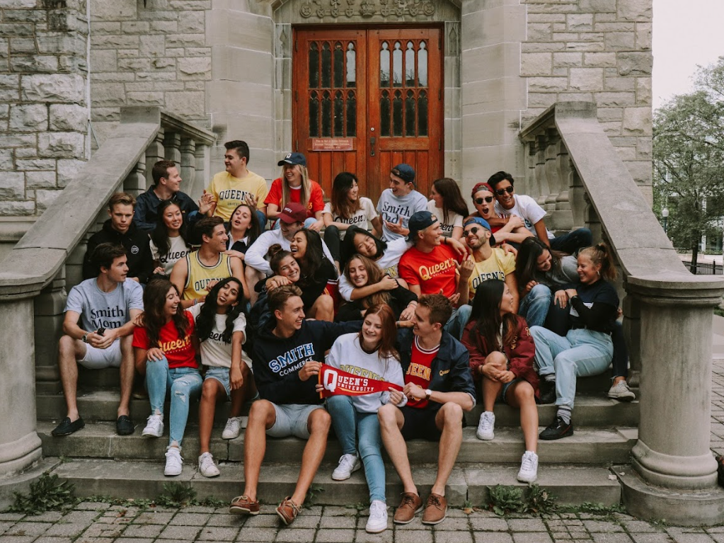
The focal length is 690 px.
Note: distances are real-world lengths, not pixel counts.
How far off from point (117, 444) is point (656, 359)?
11.8 ft

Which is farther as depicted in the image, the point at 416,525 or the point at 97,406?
the point at 97,406

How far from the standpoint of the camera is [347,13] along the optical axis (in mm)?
9412

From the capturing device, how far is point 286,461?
4608 millimetres

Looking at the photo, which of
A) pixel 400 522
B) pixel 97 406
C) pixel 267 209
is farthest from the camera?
pixel 267 209

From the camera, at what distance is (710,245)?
171 feet

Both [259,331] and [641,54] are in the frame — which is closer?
[259,331]

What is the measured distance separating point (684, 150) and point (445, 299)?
121 feet

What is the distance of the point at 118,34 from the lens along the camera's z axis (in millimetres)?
8947

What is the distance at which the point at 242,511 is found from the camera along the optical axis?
4066 millimetres

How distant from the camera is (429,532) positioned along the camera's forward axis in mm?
3979

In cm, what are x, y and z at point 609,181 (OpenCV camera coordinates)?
(200, -72, 559)

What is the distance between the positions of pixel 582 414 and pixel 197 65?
6.68 metres

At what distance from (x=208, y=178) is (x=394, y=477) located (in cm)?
519

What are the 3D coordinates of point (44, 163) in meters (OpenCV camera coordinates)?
(-3.75, -1.28, 8.11)

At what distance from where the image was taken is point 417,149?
965cm

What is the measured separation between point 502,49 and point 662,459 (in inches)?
245

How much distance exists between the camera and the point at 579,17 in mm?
8914

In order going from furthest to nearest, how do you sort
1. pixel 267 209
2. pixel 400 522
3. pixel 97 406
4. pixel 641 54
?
pixel 641 54 > pixel 267 209 > pixel 97 406 > pixel 400 522

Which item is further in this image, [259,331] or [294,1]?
[294,1]

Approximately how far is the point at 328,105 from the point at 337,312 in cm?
503

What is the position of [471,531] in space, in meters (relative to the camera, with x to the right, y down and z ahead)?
(0.63, 1.50, 3.98)

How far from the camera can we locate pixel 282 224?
583 centimetres
